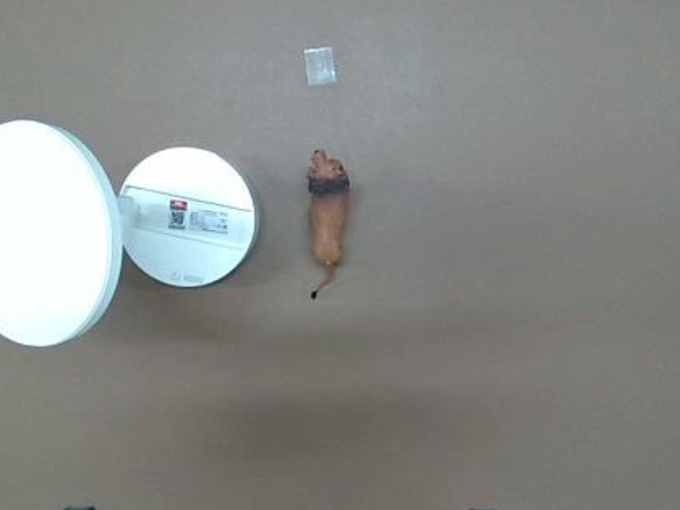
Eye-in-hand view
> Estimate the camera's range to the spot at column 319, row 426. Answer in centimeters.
Approximately 58.3 cm.
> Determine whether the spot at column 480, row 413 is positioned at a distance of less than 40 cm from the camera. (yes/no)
no
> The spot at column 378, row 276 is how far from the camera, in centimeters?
Approximately 57.0 cm.
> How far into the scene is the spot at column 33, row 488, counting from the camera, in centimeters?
Depth: 58.6 cm.
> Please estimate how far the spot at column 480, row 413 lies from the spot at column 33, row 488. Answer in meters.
Just about 0.435 m.
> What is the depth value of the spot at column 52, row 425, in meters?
The spot at column 52, row 425 sits about 0.579 m away.
